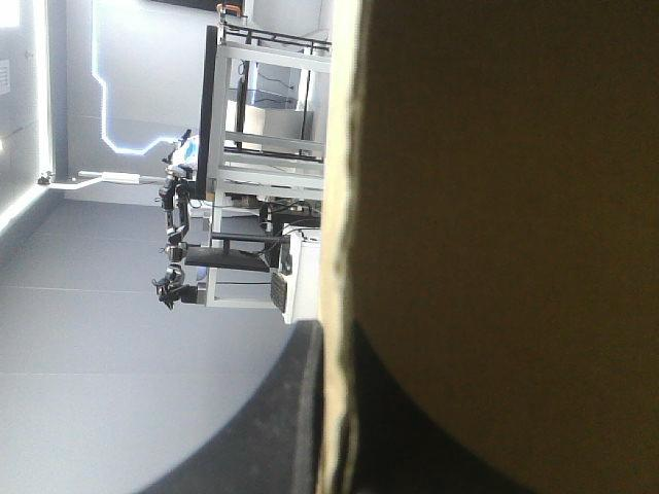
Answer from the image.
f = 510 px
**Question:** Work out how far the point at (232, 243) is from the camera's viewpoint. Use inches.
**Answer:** 105.8 in.

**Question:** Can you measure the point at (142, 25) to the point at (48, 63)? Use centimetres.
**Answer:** 91.5 cm.

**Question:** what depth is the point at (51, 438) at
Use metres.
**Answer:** 2.767 m.

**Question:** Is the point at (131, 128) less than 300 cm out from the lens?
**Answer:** Nope.

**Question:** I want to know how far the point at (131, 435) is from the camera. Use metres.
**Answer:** 2.882 m.

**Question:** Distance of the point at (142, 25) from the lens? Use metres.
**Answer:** 4.826 m.

